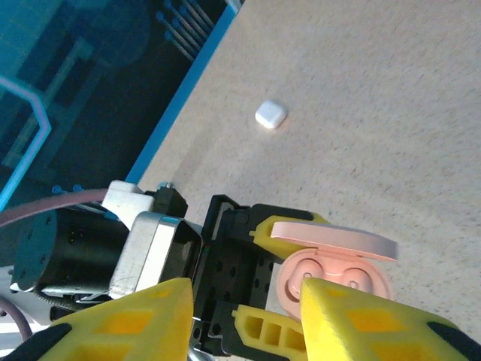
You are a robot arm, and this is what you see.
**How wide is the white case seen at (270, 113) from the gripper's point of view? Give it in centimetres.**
5.5 cm.

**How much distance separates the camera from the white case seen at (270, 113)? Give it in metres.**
0.539 m.

